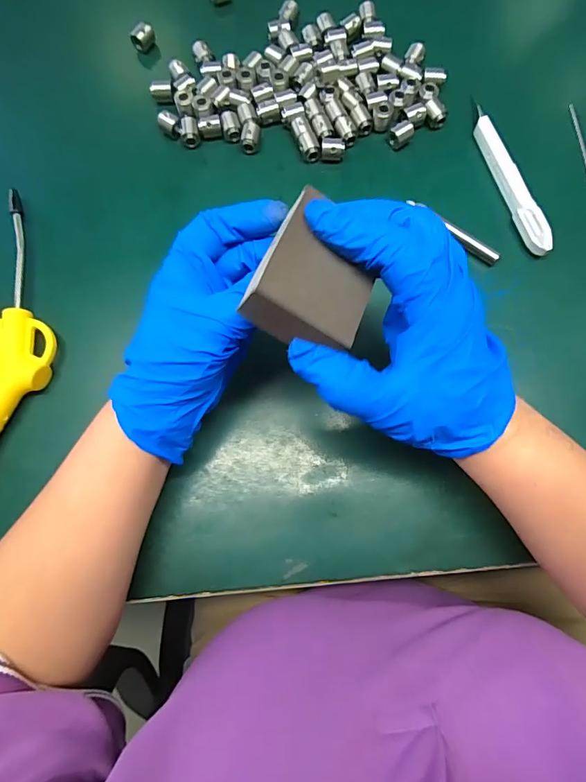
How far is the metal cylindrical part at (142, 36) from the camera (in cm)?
37.6
